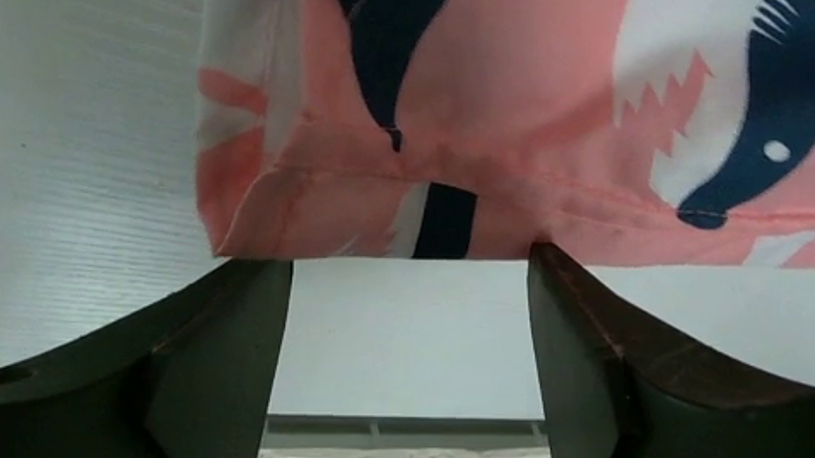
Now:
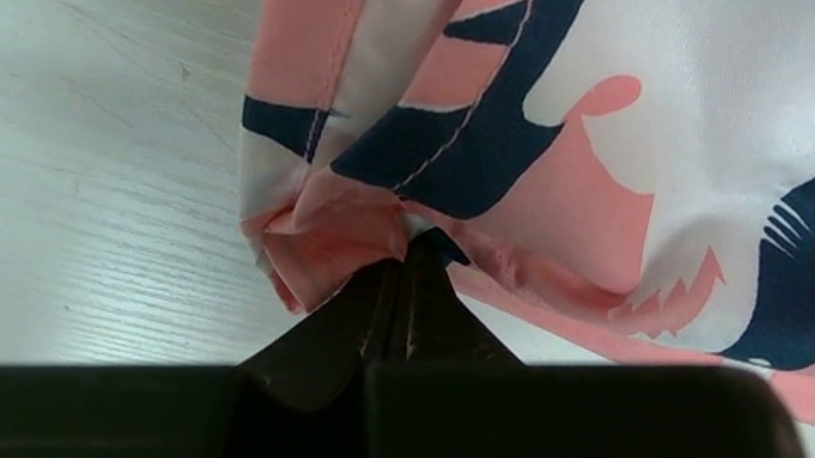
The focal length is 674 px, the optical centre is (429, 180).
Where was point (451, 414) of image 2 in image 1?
on the gripper
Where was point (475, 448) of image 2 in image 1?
on the gripper
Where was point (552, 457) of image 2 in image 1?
on the gripper
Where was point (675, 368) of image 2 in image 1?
on the gripper
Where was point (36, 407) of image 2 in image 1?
on the gripper
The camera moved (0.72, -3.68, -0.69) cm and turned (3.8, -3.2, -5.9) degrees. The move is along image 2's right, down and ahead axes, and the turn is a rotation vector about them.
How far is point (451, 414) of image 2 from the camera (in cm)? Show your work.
Same point in image 1: it moves with the camera, so can't triangulate
Depth ~ 3.3 cm
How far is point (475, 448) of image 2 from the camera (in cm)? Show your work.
Same point in image 1: it moves with the camera, so can't triangulate
Depth ~ 3.2 cm
